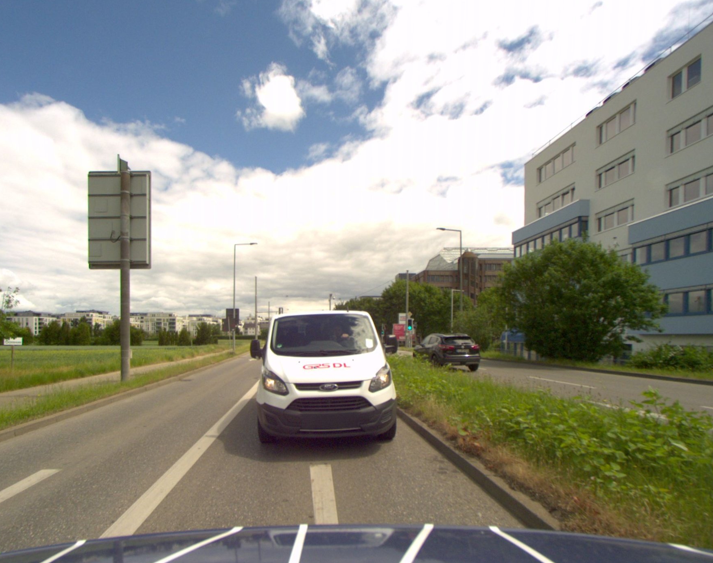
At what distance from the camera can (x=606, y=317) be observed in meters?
17.5

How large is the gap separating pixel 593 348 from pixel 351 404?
696 inches

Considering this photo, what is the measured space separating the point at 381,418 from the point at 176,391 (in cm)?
886

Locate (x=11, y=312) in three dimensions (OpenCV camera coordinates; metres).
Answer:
(-18.20, 1.47, 17.08)

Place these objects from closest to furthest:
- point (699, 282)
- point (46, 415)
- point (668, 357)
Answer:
point (46, 415)
point (668, 357)
point (699, 282)

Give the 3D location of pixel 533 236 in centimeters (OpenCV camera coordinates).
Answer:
(1783, -427, 4286)

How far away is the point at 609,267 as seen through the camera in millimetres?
18011

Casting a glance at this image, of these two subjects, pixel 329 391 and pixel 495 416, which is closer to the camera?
pixel 329 391

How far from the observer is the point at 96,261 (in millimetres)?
12089

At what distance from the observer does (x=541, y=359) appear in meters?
19.3

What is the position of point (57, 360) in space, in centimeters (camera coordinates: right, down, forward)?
(-2390, 606, 2589)

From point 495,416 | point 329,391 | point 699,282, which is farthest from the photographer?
point 699,282

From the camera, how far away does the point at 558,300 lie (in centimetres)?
1908

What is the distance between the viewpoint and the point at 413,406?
23.0 feet

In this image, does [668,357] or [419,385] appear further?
[668,357]

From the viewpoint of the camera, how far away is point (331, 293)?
42189mm

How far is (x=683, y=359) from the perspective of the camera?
19.4 meters

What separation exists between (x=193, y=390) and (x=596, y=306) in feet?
53.5

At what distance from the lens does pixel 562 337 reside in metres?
18.3

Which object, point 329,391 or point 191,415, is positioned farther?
point 191,415

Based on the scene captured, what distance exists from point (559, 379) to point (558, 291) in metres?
5.88

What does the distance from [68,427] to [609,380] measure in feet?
52.6

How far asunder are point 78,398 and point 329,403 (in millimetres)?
7629
